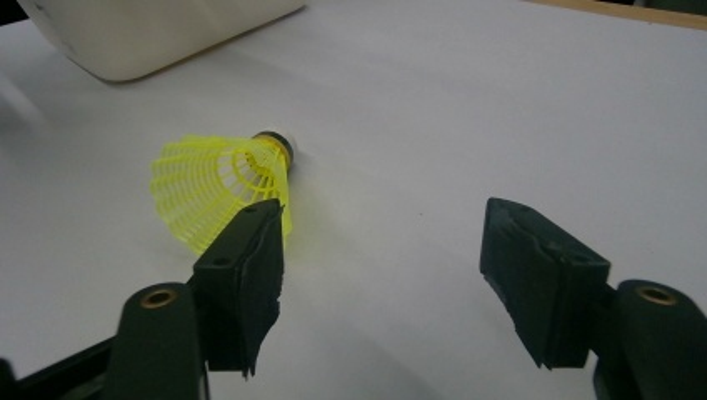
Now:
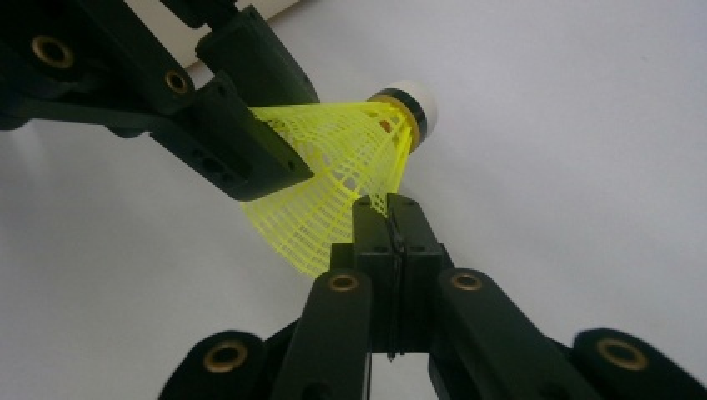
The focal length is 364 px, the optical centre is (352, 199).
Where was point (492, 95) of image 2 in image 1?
[365, 62]
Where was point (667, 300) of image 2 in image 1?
[469, 130]
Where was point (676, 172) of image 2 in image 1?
[475, 81]
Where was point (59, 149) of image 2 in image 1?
[59, 115]
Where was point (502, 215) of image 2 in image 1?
[370, 109]
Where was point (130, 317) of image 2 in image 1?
[110, 183]
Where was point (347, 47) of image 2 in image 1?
[271, 51]
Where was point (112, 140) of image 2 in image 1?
[101, 107]
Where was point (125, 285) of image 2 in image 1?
[107, 169]
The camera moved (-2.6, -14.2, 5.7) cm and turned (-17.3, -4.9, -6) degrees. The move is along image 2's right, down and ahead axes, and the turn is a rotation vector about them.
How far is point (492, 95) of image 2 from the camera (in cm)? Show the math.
Same point in image 1: (365, 62)
Lens distortion: small
With the camera's turn undone = (365, 62) rotated by (17.3, 4.9, 6) degrees = (426, -82)
Disparity in y = -82 − 95 = -177 px
Pixels from centre = -82 − 199 = -281 px
Depth = (focal length × move down − pixels from centre × move ahead) / disparity = (364 × (-14.2) − (-281) × 5.7) / (-177) = (-5168.8 − (-1601.7)) / (-177) = -3567.1 / (-177) = 20.2 cm
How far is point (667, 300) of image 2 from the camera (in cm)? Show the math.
Same point in image 1: (469, 130)
Lens distortion: small
With the camera's turn undone = (469, 130) rotated by (17.3, 4.9, 6) degrees = (534, 18)
Disparity in y = 18 − 300 = -282 px
Pixels from centre = 18 − 199 = -181 px
Depth = (focal length × move down − pixels from centre × move ahead) / disparity = (364 × (-14.2) − (-181) × 5.7) / (-282) = (-5168.8 − (-1031.7)) / (-282) = -4137.1 / (-282) = 14.7 cm
